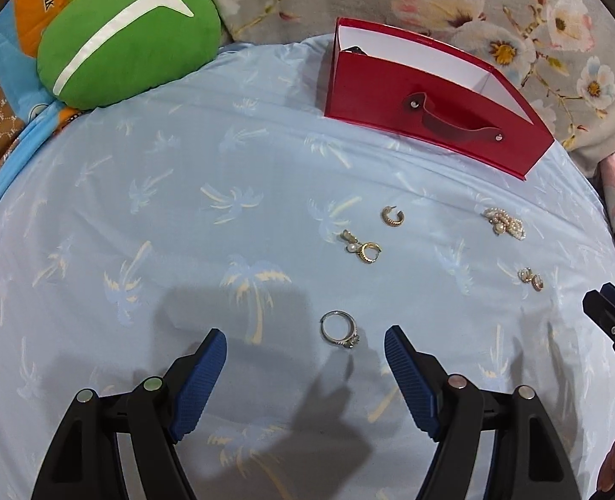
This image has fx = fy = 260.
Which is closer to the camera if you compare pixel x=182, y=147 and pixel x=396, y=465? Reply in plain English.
Going with pixel x=396, y=465.
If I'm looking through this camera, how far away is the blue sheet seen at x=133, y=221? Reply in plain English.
Approximately 17.0 centimetres.
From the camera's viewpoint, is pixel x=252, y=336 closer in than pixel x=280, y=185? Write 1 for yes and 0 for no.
1
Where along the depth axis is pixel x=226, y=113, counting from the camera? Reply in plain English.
About 27.0 centimetres.
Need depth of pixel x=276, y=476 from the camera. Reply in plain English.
About 9.4 centimetres from the camera.
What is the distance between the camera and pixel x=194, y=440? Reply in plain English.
About 9.9 centimetres.
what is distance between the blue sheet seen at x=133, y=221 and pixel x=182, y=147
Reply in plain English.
Looks like 9.9 centimetres.
